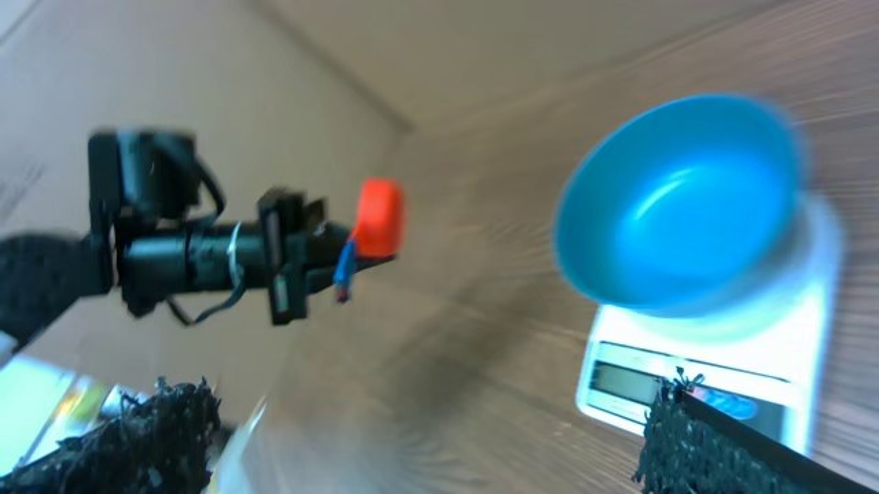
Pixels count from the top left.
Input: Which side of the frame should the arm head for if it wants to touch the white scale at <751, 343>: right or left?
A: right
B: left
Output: A
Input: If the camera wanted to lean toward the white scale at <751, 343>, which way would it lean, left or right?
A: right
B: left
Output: A
